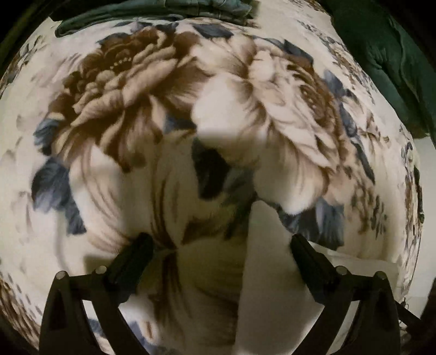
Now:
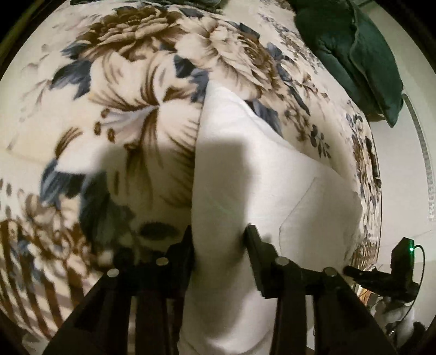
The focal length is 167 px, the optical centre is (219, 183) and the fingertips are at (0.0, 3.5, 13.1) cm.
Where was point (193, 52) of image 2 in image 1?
[224, 123]
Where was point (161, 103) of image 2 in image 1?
[180, 247]
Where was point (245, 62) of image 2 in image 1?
[306, 119]
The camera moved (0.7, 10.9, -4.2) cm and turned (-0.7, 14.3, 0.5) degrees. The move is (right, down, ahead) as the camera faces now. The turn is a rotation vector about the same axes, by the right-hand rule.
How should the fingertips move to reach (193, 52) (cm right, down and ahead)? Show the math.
Match in image 1: (224, 123)
Lens distortion: too large to triangulate
Depth ≈ 14.6 cm
Right of the camera ≈ -3.0 cm
Down from the camera ≈ -15.1 cm
From the fingertips = (right, down, depth) - fingertips = (-3.0, -15.1, 14.6) - (0.0, 3.5, 13.1) = (-3.0, -18.6, 1.5) cm
Between the fingers? no
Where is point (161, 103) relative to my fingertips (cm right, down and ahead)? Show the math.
Match in image 1: (180, 247)
Lens distortion: too large to triangulate
Depth ≈ 12.5 cm
Right of the camera ≈ -5.0 cm
Down from the camera ≈ -6.9 cm
From the fingertips = (right, down, depth) - fingertips = (-5.0, -6.9, 12.5) - (0.0, 3.5, 13.1) = (-5.0, -10.4, -0.6) cm
Between the fingers? no
